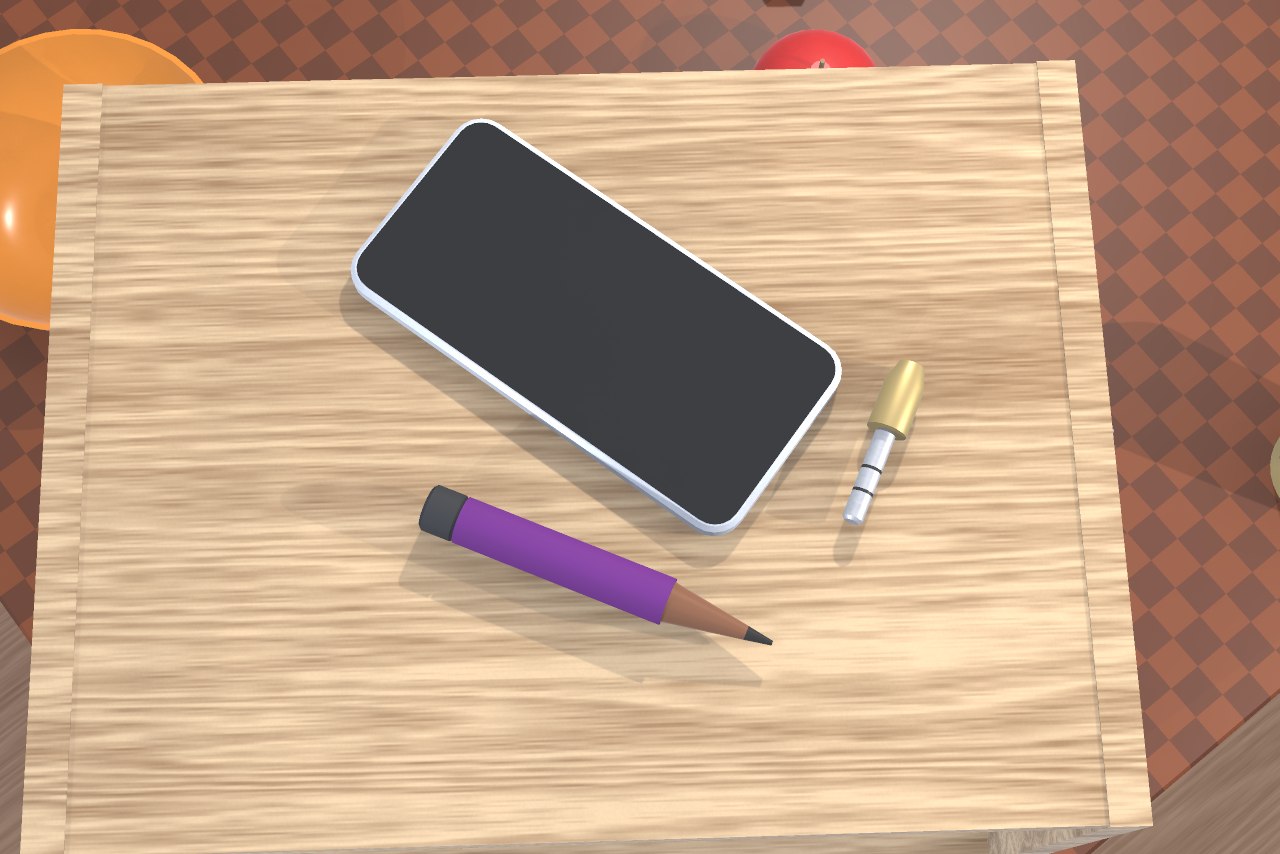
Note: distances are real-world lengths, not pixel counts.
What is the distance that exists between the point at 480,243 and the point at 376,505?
0.086 metres

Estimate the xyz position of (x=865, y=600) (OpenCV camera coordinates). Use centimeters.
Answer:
(6.7, 5.1, 56.4)

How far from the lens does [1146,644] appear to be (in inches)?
37.44

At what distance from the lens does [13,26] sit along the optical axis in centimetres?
103.8

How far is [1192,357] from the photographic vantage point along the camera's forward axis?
0.992 meters

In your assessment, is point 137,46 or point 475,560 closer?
point 475,560

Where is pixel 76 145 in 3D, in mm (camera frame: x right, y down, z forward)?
(-177, -89, 601)

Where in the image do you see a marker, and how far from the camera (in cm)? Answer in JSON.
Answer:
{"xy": [574, 564], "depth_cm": 55.1}

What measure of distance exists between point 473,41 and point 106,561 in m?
0.539

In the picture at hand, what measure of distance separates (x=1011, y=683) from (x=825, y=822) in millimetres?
68

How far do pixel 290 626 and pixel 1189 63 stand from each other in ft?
2.214

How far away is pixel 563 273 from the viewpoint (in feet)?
1.910

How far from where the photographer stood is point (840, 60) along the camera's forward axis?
0.966 metres

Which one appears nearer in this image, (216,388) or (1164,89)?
(216,388)

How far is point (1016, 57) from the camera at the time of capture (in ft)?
3.406

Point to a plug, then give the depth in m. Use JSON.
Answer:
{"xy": [887, 429], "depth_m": 0.569}

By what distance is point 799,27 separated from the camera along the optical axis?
1.042 m

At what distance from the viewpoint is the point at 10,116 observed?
0.998 m

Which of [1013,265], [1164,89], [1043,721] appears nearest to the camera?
[1043,721]
